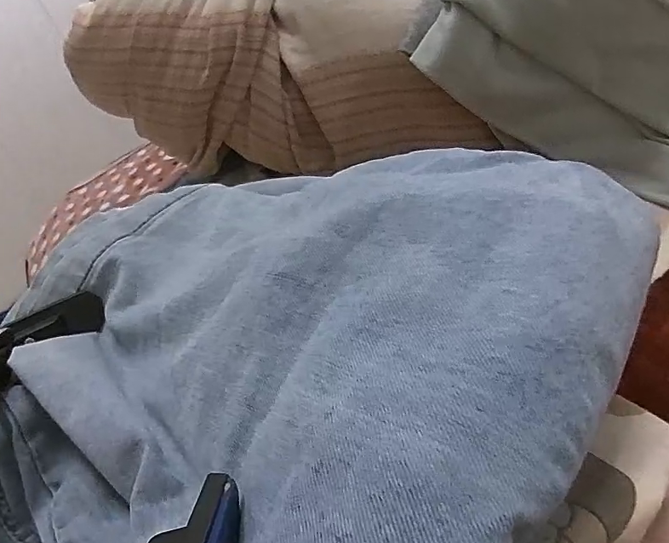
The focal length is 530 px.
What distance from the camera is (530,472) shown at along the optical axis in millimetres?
76

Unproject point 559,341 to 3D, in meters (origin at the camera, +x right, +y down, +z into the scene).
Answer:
(0.043, 0.012, 0.093)

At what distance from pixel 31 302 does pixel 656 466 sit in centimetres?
25.4

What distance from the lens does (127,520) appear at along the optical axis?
0.138 m

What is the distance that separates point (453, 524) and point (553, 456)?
2.4 cm

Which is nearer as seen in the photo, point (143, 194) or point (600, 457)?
point (600, 457)

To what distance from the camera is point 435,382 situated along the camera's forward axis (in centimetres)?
9.0

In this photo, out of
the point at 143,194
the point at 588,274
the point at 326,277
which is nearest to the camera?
the point at 588,274

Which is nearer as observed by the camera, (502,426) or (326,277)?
(502,426)

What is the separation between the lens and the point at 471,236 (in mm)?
124

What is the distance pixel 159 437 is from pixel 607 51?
15.02 inches

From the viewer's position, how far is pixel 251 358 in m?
0.132

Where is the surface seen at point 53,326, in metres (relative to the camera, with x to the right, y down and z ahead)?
(-0.118, 0.020, 0.197)

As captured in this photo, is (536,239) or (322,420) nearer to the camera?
(322,420)

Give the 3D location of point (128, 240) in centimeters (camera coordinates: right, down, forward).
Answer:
(-9.4, -1.6, 22.7)

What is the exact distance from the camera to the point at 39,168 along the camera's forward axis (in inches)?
68.79

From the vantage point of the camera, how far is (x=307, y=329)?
0.126 meters

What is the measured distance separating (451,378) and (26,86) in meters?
2.061

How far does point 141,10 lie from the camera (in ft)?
1.285

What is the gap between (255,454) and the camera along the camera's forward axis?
0.103 meters

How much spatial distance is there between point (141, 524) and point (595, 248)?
14.3 centimetres

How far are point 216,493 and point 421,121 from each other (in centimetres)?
37.0

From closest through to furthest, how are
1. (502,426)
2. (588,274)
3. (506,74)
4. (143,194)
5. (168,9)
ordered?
(502,426) < (588,274) < (506,74) < (168,9) < (143,194)
